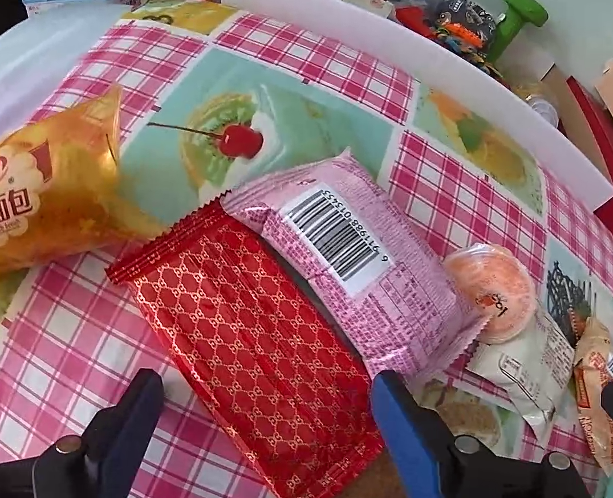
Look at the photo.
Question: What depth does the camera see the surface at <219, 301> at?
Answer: 12.1cm

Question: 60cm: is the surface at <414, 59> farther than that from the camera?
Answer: Nope

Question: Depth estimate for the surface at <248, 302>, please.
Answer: 12.4cm

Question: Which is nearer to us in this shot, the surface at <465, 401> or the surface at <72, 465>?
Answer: The surface at <72, 465>

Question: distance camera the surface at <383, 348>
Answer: 11.7cm

